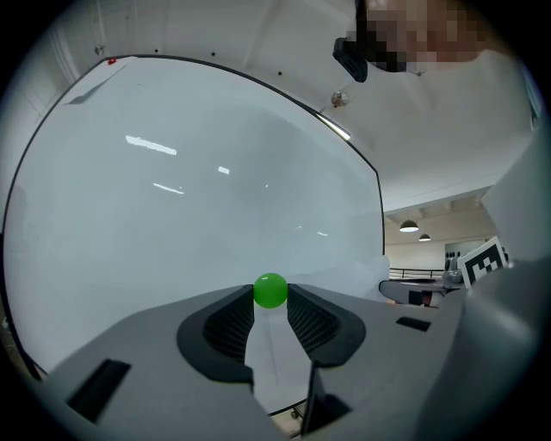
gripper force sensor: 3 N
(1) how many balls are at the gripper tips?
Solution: There is one ball at the gripper tips.
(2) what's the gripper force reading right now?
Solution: 3 N
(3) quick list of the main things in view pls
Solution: green ball, gripper fingers, white panel, black and white marker, hanging lamps
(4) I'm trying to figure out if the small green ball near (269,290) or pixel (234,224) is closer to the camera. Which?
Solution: That would be the small green ball near (269,290).
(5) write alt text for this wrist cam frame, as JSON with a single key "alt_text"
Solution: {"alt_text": "Fisheye view of a gripper's ribbed black fingers with something round and green at their tips, facing a large glossy white panel in a white-walled room."}
